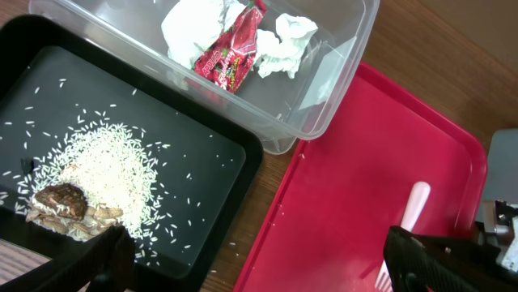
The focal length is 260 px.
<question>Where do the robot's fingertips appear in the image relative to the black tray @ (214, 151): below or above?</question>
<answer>Below.</answer>
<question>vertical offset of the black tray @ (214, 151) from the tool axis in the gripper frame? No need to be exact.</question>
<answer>Down by 3in.</answer>
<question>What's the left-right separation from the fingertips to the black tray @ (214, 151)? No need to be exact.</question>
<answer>Left by 2in.</answer>
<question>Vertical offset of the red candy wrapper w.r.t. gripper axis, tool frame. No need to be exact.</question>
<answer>Up by 1in.</answer>
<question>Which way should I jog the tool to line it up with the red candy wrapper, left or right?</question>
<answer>Left.</answer>
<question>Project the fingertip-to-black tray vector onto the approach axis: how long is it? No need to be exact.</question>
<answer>Approx. 8in.</answer>
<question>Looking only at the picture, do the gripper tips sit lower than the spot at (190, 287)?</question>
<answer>No.</answer>
